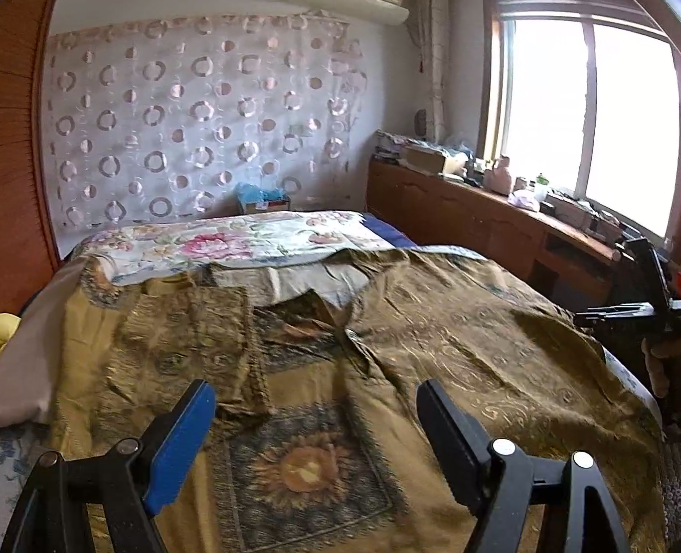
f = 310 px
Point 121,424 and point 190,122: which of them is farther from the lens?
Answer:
My answer is point 190,122.
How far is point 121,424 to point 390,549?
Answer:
About 0.179 metres, straight-line.
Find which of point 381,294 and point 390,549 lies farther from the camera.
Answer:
Farther: point 381,294
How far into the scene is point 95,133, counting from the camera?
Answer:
I'd say 1.330 metres.
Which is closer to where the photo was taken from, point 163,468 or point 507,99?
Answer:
Point 163,468 is the nearer one.
